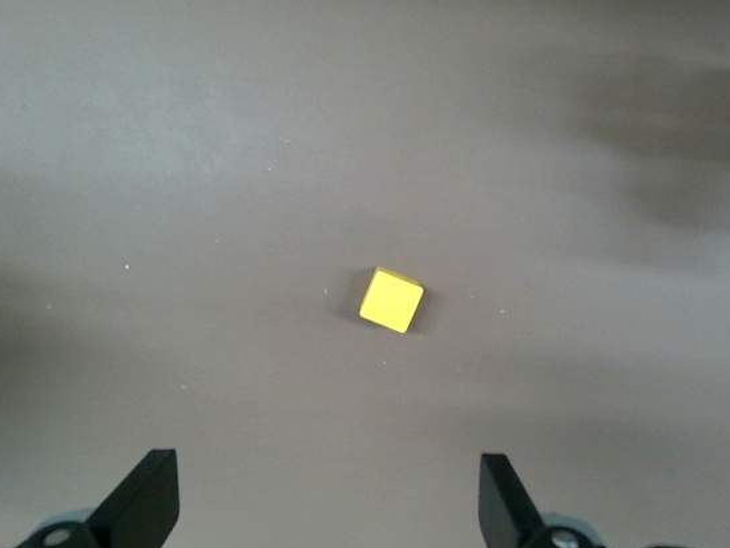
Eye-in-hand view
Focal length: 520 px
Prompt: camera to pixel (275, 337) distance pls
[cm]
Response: 57 cm.

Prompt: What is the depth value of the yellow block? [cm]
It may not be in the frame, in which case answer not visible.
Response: 51 cm.

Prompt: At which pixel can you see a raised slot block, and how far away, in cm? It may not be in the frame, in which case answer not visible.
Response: not visible

